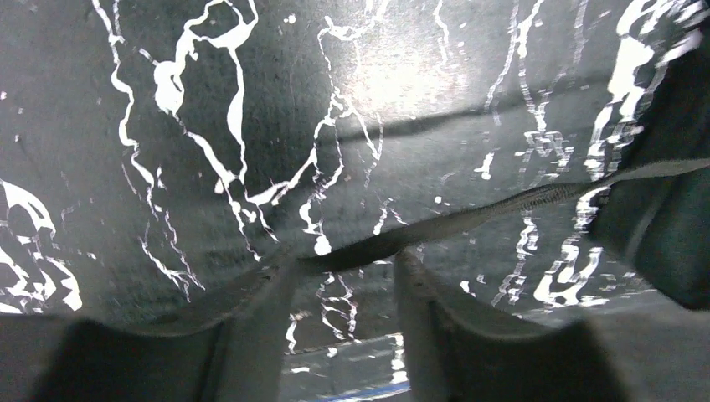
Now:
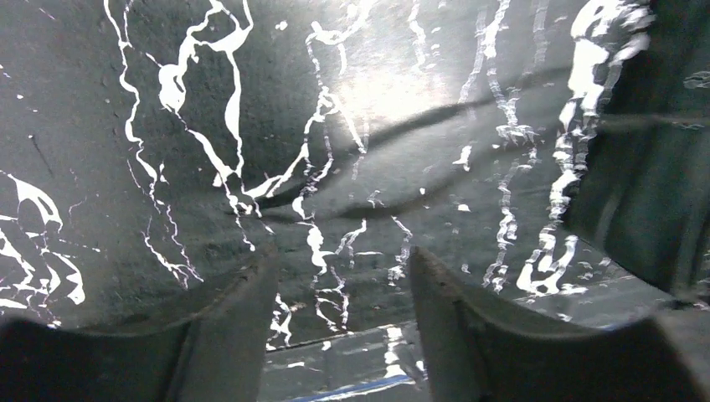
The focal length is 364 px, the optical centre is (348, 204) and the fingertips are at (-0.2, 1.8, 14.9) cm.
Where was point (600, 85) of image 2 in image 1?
[641, 88]
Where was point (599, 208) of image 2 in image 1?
[630, 219]
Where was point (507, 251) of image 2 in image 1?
[527, 262]
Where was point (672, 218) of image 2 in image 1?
out of view
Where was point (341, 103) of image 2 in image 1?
[354, 105]
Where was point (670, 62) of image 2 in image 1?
out of view
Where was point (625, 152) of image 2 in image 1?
[664, 161]
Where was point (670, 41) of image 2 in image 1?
out of view
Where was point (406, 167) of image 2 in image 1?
[422, 175]
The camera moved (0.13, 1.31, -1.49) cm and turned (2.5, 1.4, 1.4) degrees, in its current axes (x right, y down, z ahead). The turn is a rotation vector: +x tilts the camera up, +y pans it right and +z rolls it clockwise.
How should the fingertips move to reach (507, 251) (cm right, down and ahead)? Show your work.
In image 1: (527, 262)
Lens distortion: small
With the camera's turn undone = (527, 262) rotated by (-2.5, -1.4, -1.4) degrees = (519, 273)
Parallax in y = 273 - 251 = 22 px
Pixels from centre = 273 - 204 = 69 px
Depth = (focal length * move down - pixels from centre * move ahead) / parallax = (364 * 1.31 - 69 * (-1.49)) / 22 = (476.84 - (-102.81)) / 22 = 579.65 / 22 = 26.3 cm
Right of the camera ~ 11.7 cm
Down from the camera ~ 3.4 cm
From the fingertips = (right, down, depth) - fingertips = (11.7, 3.4, 26.3) - (-0.2, 1.8, 14.9) = (11.9, 1.6, 11.4) cm
If I closed now, would that point be between the fingertips? no
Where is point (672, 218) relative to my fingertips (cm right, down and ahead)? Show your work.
In image 1: out of view, so can't triangulate
Depth by eye ~ 19.9 cm
Right of the camera ~ 18.1 cm
Down from the camera ~ 0.8 cm
From the fingertips = (right, down, depth) - fingertips = (18.1, 0.8, 19.9) - (-0.2, 1.8, 14.9) = (18.3, -1.0, 5.0) cm
If I closed now, would that point be between the fingertips? no
